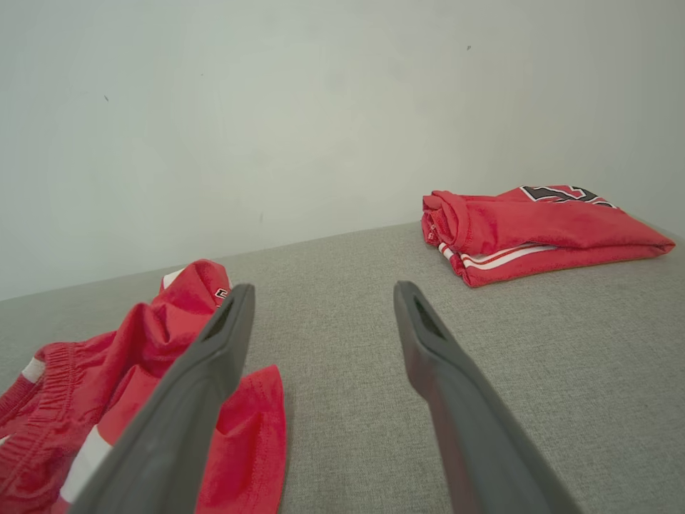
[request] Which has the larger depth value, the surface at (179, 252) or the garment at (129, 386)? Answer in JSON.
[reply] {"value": "surface at (179, 252)"}
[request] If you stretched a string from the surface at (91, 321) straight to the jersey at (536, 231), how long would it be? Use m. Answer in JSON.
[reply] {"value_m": 0.470}
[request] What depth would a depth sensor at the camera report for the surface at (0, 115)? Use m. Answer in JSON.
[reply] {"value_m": 0.573}
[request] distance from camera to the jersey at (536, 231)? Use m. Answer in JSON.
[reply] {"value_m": 0.333}
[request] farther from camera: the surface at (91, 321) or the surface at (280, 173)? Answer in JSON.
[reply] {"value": "surface at (280, 173)"}
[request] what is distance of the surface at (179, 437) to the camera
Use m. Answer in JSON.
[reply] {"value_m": 0.060}
